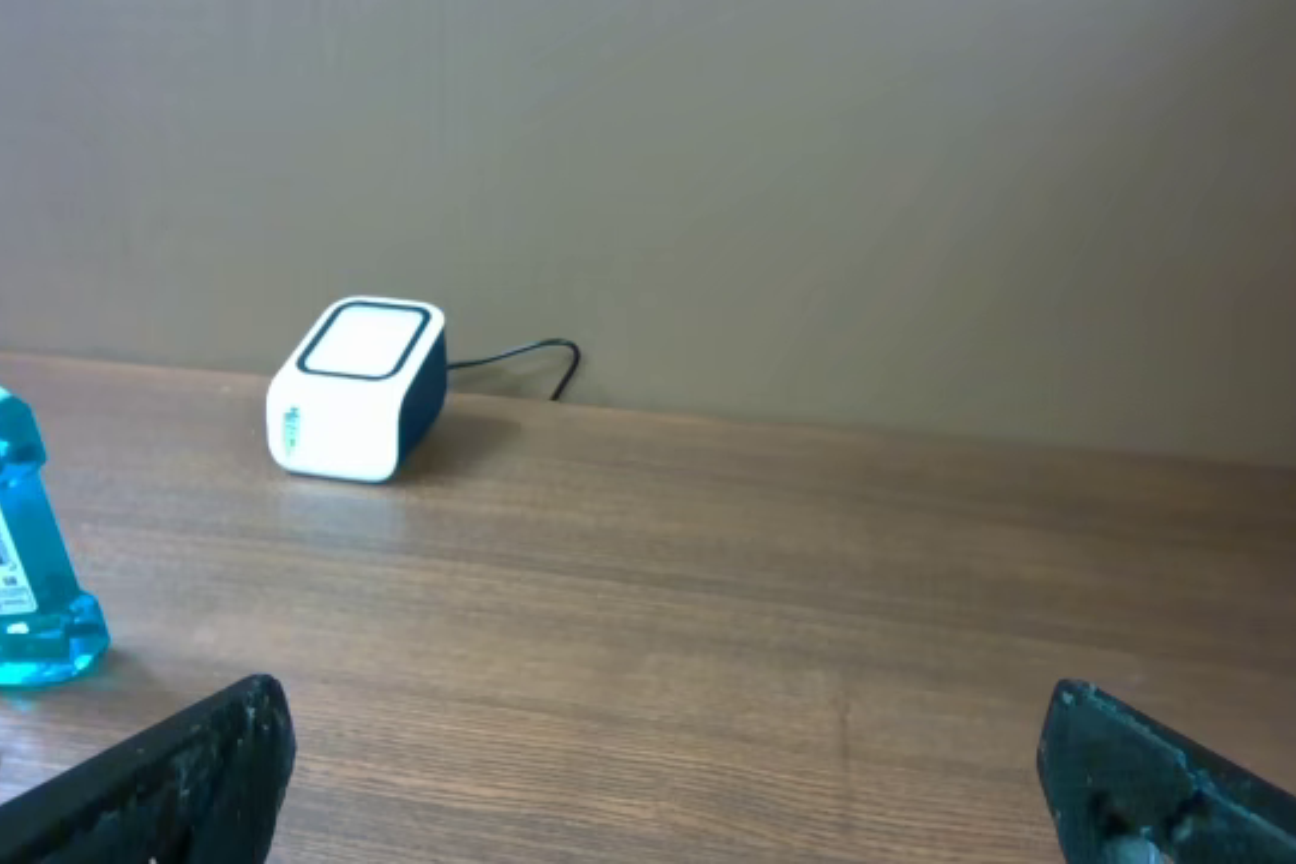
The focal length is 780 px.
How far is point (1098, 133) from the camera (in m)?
0.55
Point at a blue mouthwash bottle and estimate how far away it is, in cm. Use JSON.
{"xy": [6, 622], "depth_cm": 32.0}
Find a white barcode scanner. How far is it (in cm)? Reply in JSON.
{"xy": [356, 387], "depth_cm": 49.4}
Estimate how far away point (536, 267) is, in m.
0.62
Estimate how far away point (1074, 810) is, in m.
0.09
